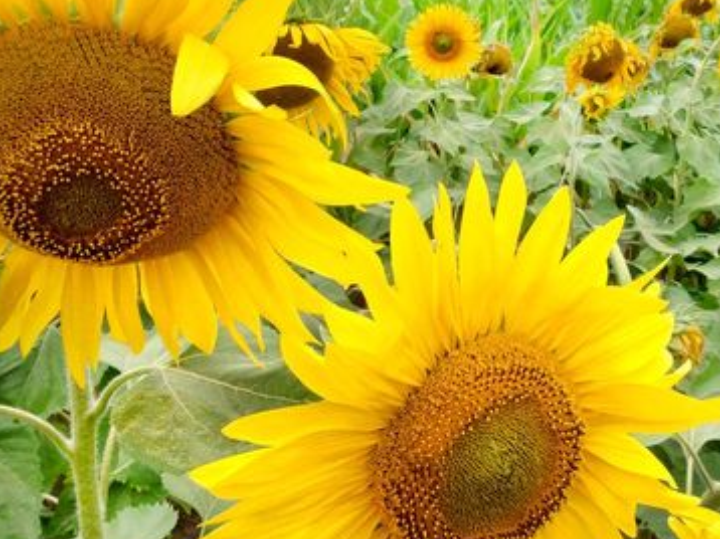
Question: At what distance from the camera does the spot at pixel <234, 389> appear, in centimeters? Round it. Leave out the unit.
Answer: 50

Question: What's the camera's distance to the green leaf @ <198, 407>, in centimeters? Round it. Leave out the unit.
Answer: 49

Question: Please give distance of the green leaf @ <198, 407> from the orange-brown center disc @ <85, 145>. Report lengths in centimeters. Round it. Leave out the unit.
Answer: 12

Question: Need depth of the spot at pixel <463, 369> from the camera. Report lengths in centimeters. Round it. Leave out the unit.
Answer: 50

